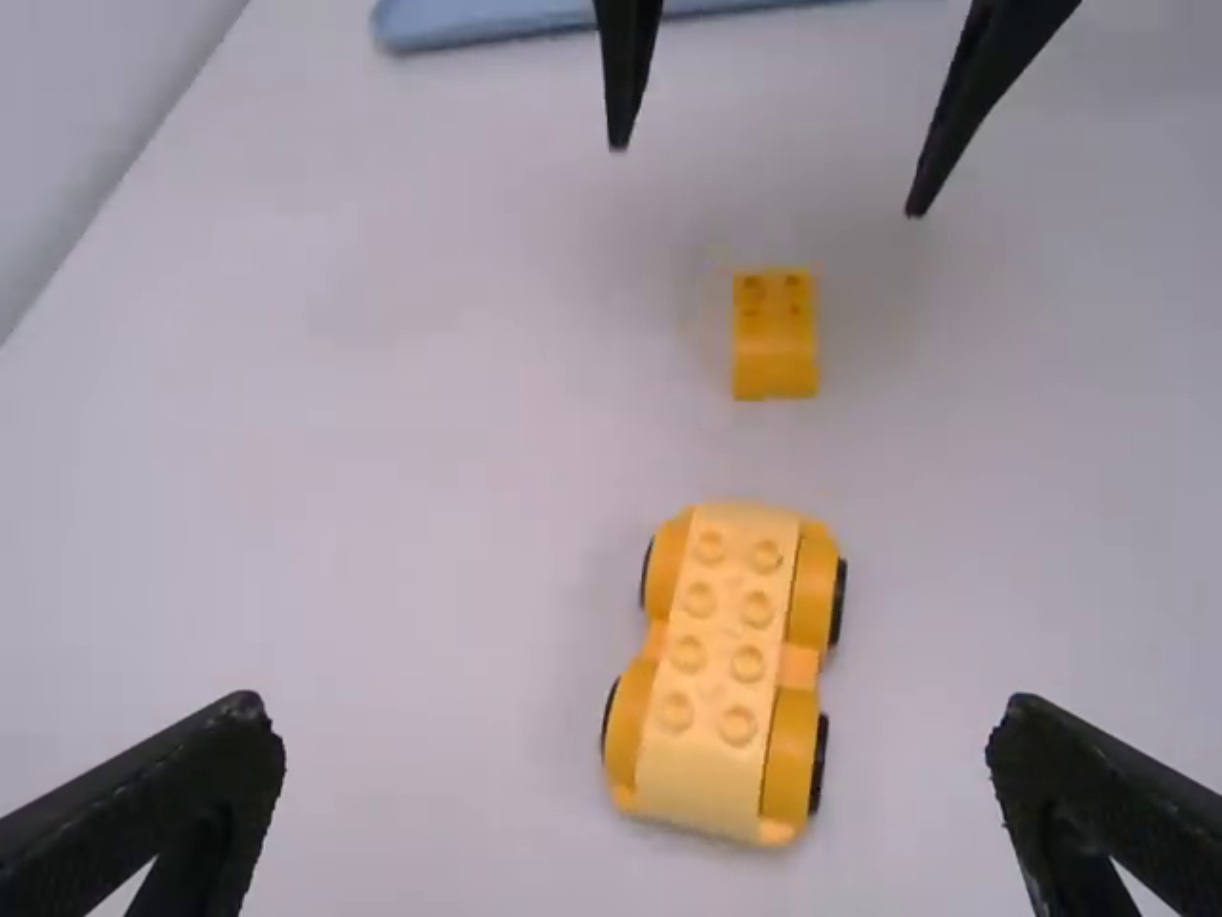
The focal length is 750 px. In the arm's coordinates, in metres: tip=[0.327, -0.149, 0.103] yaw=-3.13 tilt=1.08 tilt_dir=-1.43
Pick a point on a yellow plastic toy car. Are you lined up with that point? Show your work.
Yellow plastic toy car: at (715, 726)
Spot straight below the gripper: (751, 867)
Offset right in the image ≈ -0.002 m
Offset up in the image ≈ 0.028 m
Image right, in the arm's axes = (cos(yaw), sin(yaw)) = (cos(-3.13), sin(-3.13)) = (-1.000, -0.012)
Image up, in the arm's axes = (-sin(yaw), cos(yaw)) = (0.012, -1.000)
Move = offset right * image right + offset up * image up = -0.002 * (-1.000, -0.012) + 0.028 * (0.012, -1.000) = (0.002, -0.028) m
Goal = tip + move = (0.327, -0.149) + (0.002, -0.028) = (0.329, -0.177) m
Length of the move = sqrt(0.002^2 + (-0.028)^2) = 0.028 m
Lined up (within 0.02 m)? 0.028 >= 0.02, so no
